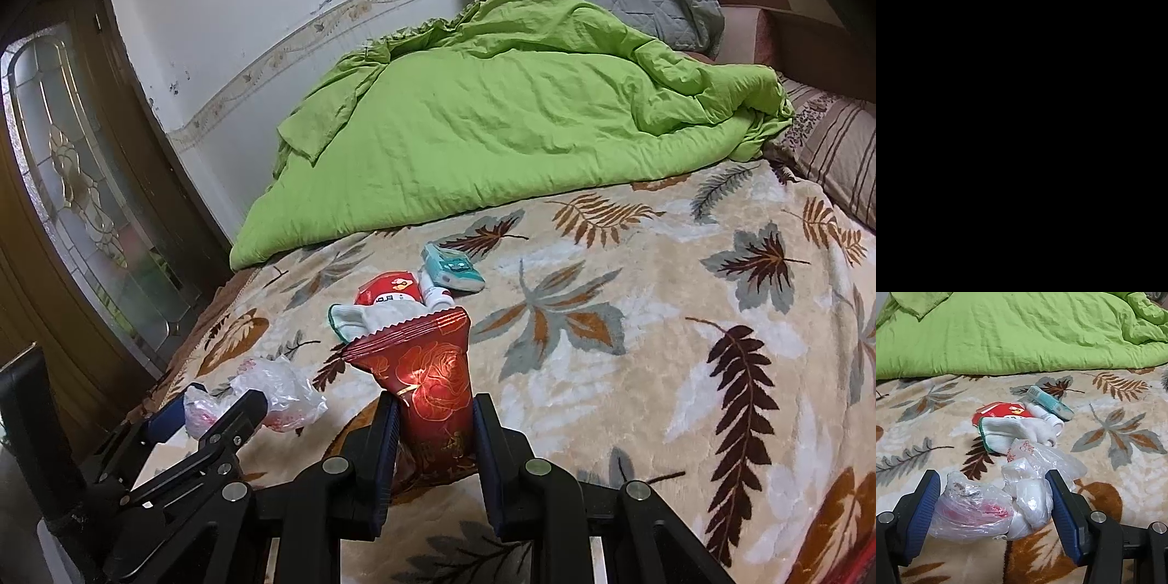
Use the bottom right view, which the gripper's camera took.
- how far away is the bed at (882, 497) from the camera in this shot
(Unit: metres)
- 0.232 m
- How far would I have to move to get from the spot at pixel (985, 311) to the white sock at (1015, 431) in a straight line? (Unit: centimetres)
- 42.5 cm
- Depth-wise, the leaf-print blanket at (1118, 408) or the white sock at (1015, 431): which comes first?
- the white sock
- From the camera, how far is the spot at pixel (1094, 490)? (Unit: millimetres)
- 247 mm
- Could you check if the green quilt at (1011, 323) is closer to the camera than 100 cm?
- yes
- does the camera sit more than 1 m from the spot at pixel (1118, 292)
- no
